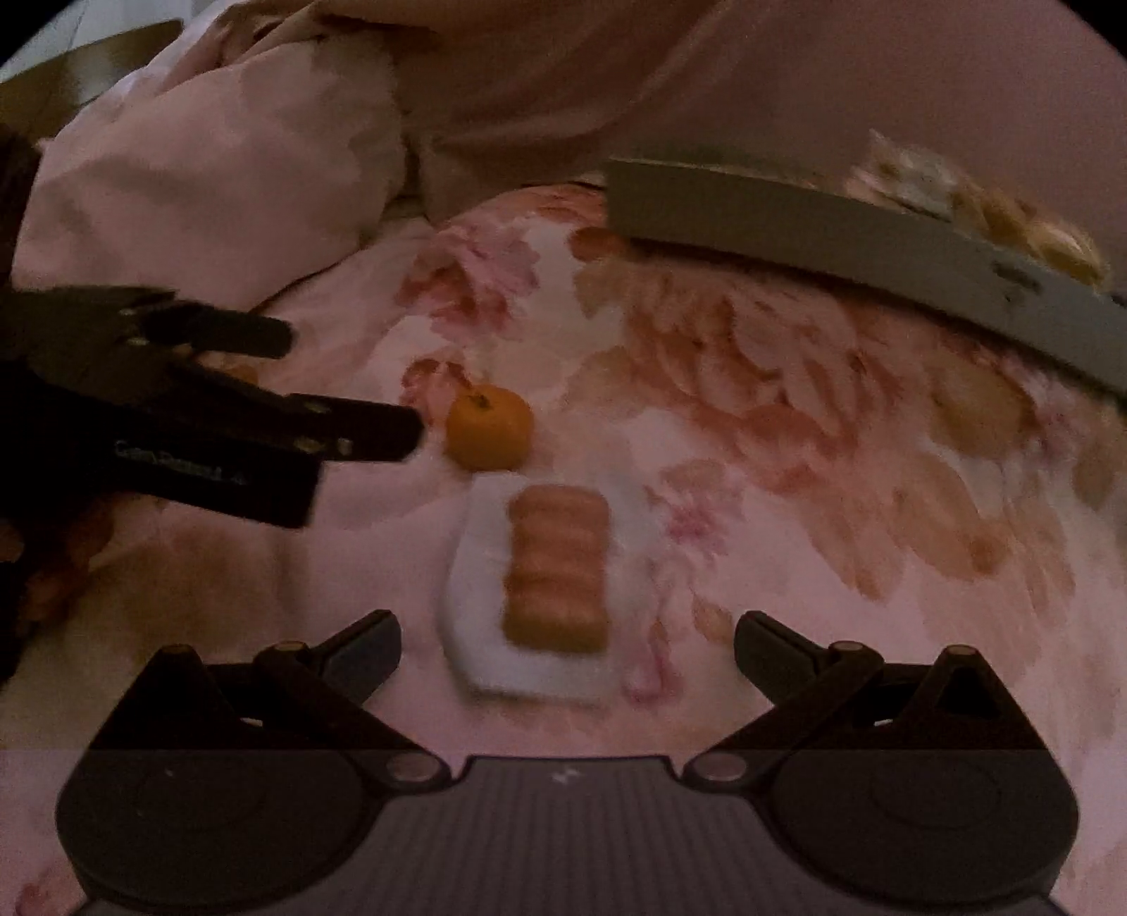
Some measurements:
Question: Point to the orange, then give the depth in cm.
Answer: [488, 425], 20.1 centimetres

